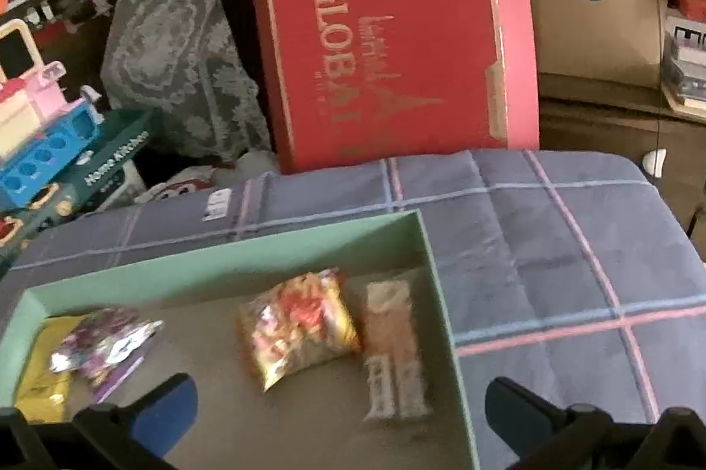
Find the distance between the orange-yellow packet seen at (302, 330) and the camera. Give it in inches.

11.2 in

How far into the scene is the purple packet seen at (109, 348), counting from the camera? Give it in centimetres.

31.2 cm

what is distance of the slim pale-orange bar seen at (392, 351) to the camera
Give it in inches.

10.6 in

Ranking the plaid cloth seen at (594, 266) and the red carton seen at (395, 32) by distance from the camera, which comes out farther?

the red carton

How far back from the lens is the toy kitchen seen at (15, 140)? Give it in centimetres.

73.0 cm

